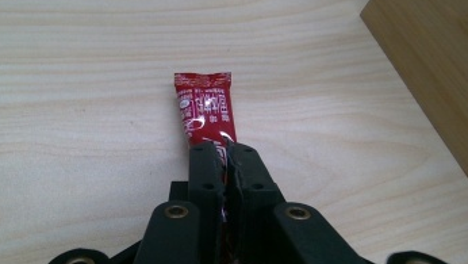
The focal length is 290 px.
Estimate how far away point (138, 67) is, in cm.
15.4
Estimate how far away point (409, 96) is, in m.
0.166
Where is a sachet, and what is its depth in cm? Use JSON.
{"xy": [204, 113], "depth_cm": 11.8}
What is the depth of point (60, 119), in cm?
13.4
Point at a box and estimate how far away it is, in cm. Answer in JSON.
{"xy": [437, 72], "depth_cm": 15.1}
